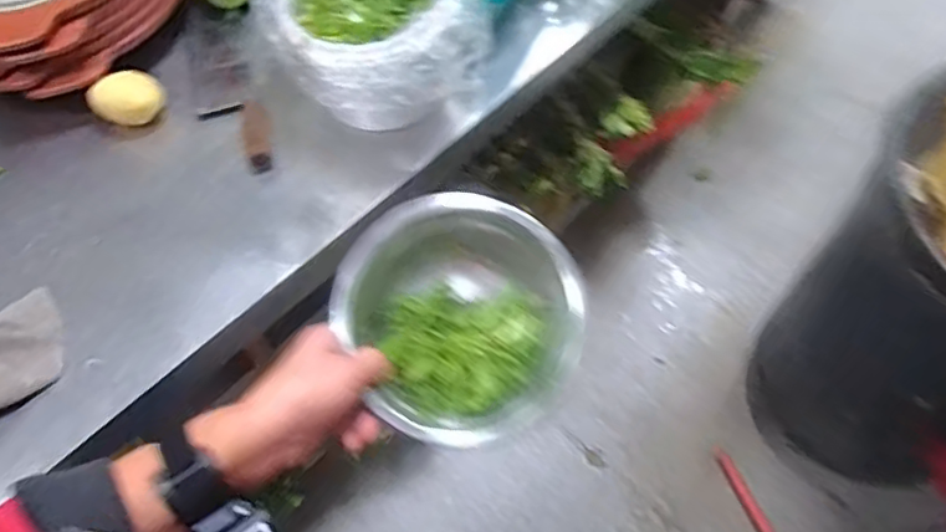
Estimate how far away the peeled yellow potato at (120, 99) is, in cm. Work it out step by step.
Edges: (85, 99), (166, 99)
Actual span ≈ 10.2 cm
Span in pixels = 166 - 85 = 81 px
Focal length ≈ 720 px
Depth = focal length · actual span / span in pixels = 720 · 10.2 / 81 = 90.7 cm
